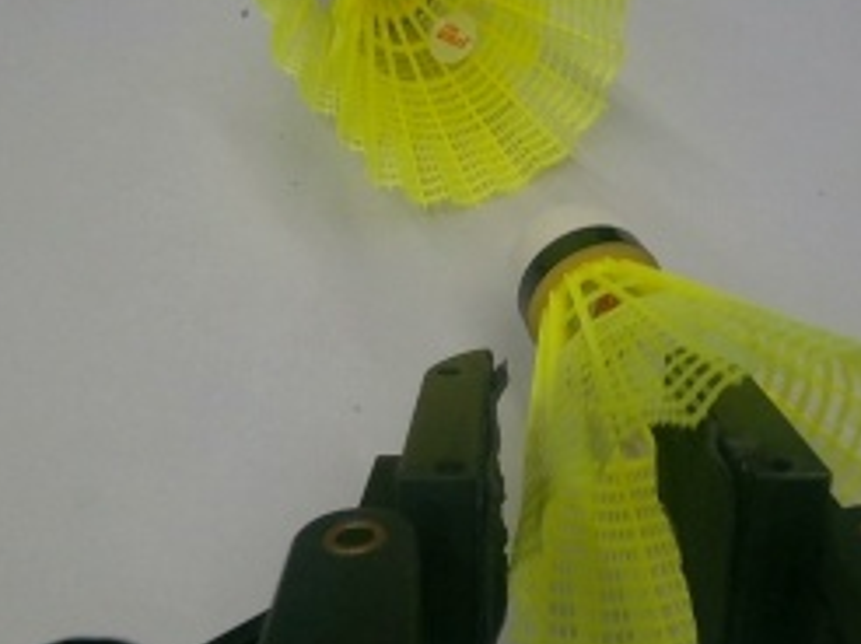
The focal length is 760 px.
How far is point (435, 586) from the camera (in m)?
0.074
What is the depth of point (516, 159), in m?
0.177
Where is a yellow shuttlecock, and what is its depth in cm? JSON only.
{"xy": [442, 40], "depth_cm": 18.2}
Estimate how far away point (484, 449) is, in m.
0.080
